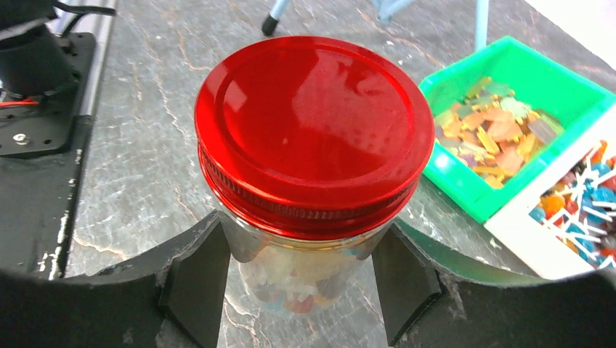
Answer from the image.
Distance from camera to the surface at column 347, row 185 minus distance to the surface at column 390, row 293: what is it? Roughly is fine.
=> Around -0.04 m, I think.
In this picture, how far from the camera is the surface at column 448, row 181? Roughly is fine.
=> I'd say 0.27 m.
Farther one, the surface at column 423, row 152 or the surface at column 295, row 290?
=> The more distant is the surface at column 295, row 290.
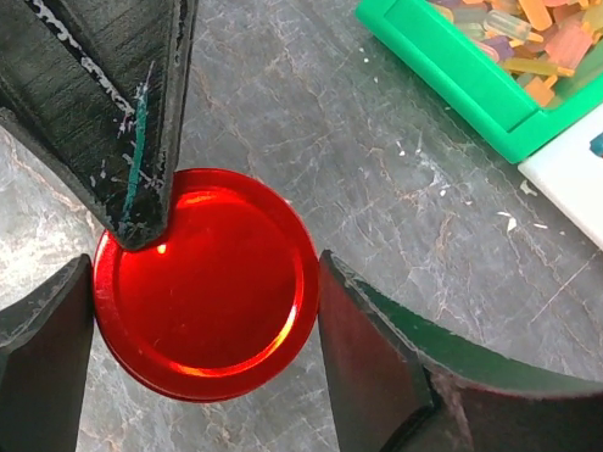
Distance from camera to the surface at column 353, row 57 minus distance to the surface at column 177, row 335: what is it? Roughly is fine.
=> Around 0.19 m, I think.
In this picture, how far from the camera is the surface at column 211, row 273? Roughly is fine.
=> I'd say 0.14 m.
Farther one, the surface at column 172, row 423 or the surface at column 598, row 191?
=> The more distant is the surface at column 598, row 191.
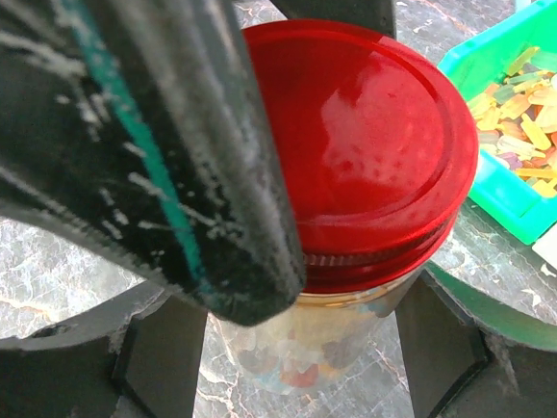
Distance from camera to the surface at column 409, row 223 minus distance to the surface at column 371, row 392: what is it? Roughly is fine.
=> Around -0.16 m, I think.
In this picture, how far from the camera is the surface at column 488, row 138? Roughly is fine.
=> I'd say 0.31 m.
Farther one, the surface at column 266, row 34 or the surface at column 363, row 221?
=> The more distant is the surface at column 266, row 34.
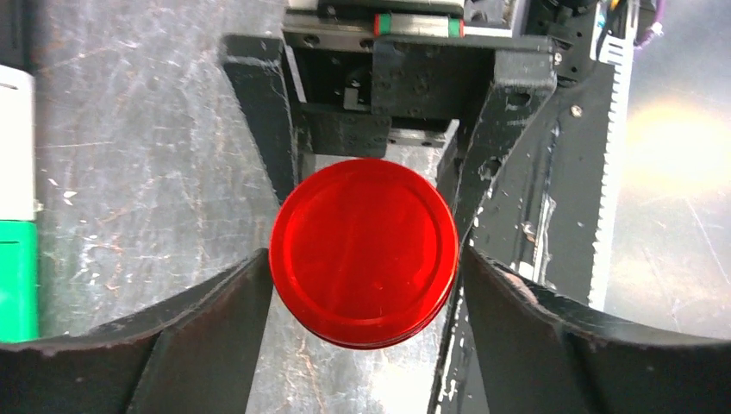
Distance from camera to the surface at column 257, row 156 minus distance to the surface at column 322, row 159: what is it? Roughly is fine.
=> Around 0.05 m, I think.
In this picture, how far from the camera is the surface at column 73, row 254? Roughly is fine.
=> I'd say 0.30 m.
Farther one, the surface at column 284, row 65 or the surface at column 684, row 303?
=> The more distant is the surface at column 684, row 303.
